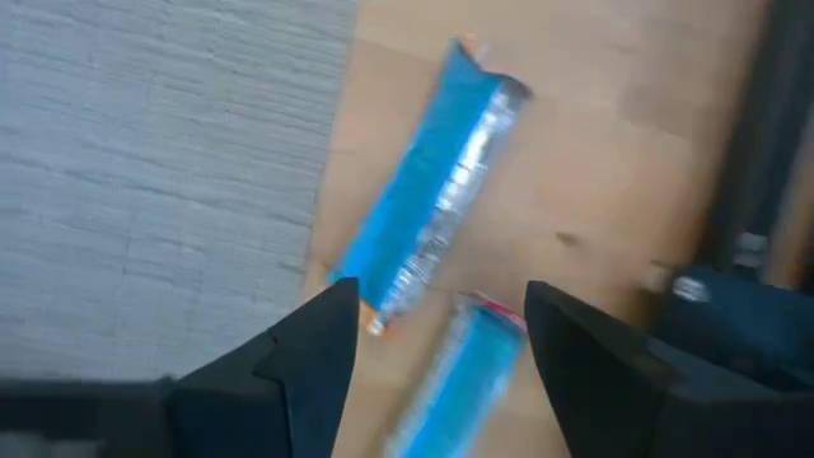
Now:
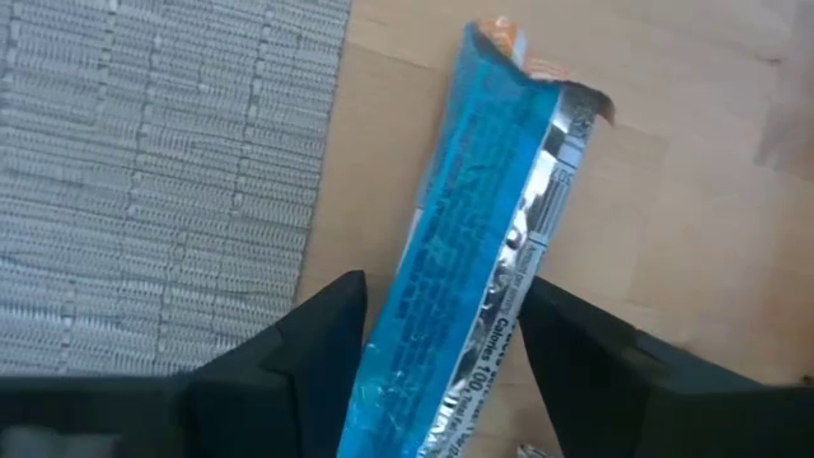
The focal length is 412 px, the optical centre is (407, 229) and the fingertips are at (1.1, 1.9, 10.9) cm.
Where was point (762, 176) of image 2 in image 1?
[624, 127]
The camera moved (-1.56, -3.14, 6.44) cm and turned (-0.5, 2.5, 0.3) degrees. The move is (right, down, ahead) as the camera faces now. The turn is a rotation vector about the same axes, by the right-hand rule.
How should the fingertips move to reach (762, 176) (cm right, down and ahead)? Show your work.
In image 1: (624, 127)
Lens distortion: small
With the camera's turn undone = (624, 127) rotated by (0.5, -2.5, -0.3) degrees = (601, 124)
Shift in x = 601 - 762 = -161 px
Pixels from centre = 601 - 407 = 194 px
Depth = (focal length × move right - pixels from centre × move ahead) / shift = (412 × (-1.56) - 194 × 6.44) / (-161) = (-642.72 - 1249.36) / (-161) = -1892.08 / (-161) = 11.8 cm
Right of the camera = (x - centre x) × depth / focal length = (762 - 407) × 11.8 / 412 = 10.2 cm
Down from the camera = (y - centre y) × depth / focal length = (176 - 229) × 11.8 / 412 = -1.5 cm
Offset = (right, down, depth) - fingertips = (10.2, -1.5, 11.8) - (1.1, 1.9, 10.9) = (9.1, -3.4, 0.9) cm
Between the fingers? no
